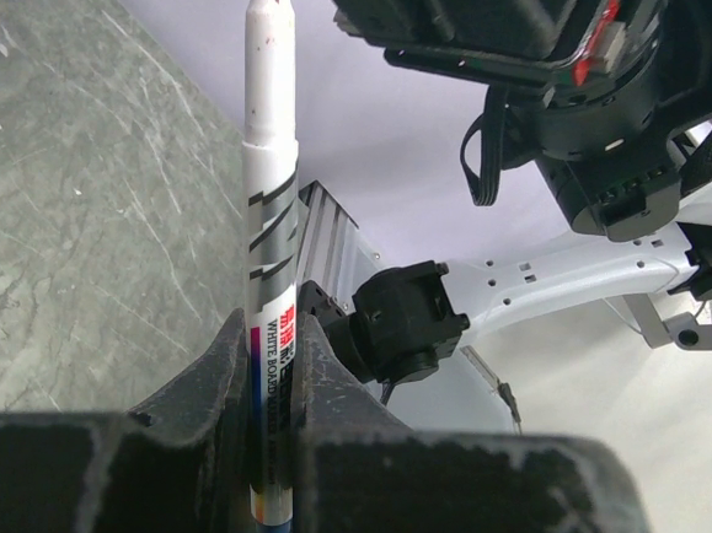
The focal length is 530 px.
Question: Can you tell me whether the point at <341, 76> or the point at <89, 80> is closer to the camera?
Answer: The point at <89, 80>.

Question: Which is farther out, the point at <310, 152> or the point at <121, 375>?
Answer: The point at <310, 152>.

Question: depth of the point at <183, 429>
Answer: 0.07 m.

Question: How far into the scene is the point at <604, 499>, counting from the camera?
Answer: 0.03 m.

